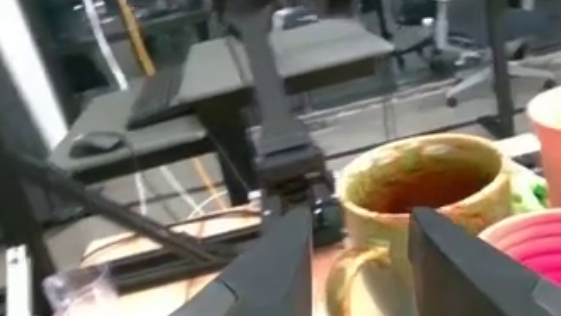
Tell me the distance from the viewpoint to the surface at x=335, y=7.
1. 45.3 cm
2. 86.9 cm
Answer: 1
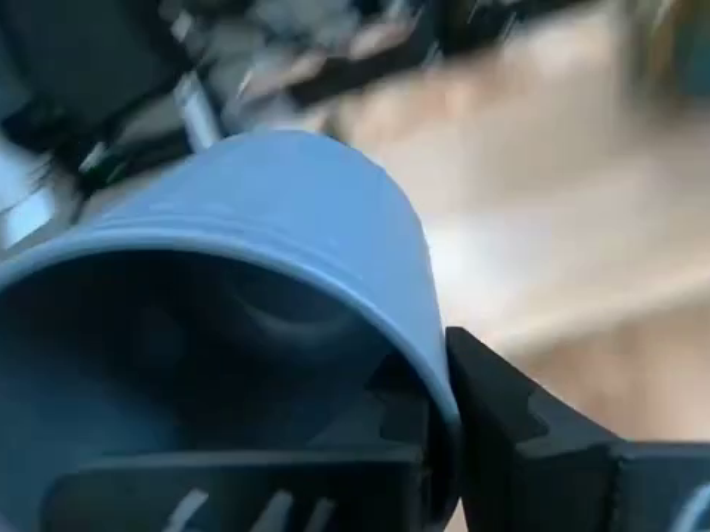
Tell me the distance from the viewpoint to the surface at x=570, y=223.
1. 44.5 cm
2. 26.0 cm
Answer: 2
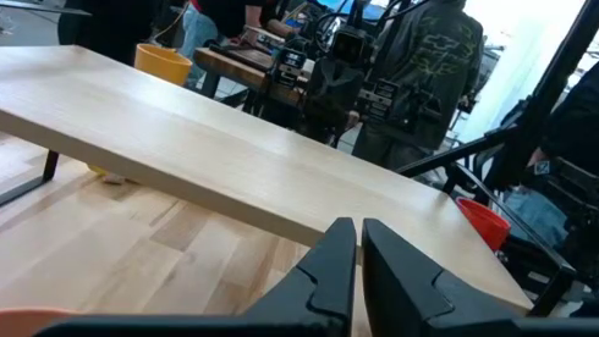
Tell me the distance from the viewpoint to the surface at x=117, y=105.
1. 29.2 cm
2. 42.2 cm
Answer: 1
